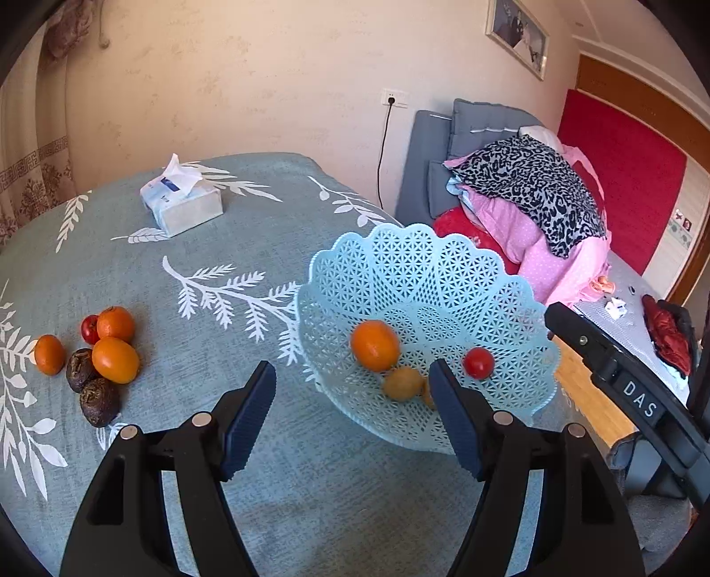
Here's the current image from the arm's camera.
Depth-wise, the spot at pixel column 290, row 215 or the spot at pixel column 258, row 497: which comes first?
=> the spot at pixel column 258, row 497
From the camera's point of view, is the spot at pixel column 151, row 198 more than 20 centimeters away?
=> yes
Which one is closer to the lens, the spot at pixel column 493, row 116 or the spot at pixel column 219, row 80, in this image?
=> the spot at pixel column 219, row 80
